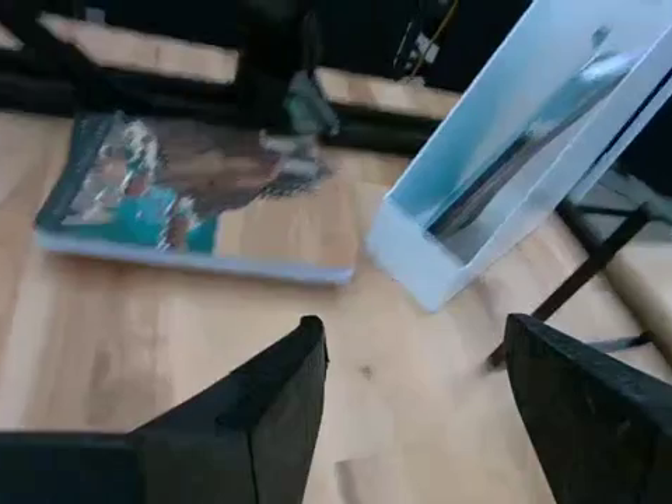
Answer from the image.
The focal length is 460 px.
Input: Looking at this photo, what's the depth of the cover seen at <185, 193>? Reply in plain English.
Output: Estimated at 350 millimetres.
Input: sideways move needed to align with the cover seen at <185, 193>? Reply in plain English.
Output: 158 millimetres left to line up with the cover seen at <185, 193>.
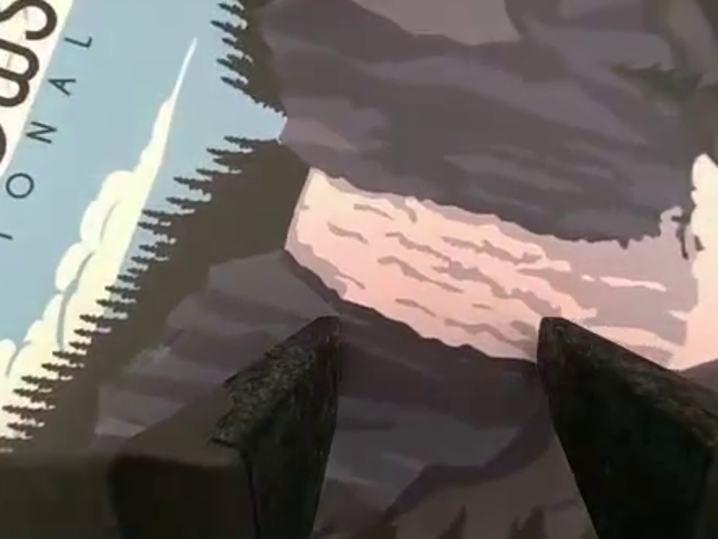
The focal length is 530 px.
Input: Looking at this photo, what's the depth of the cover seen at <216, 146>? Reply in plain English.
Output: Estimated at 114 millimetres.
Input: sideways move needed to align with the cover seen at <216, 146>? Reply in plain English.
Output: 49 millimetres left to line up with the cover seen at <216, 146>.
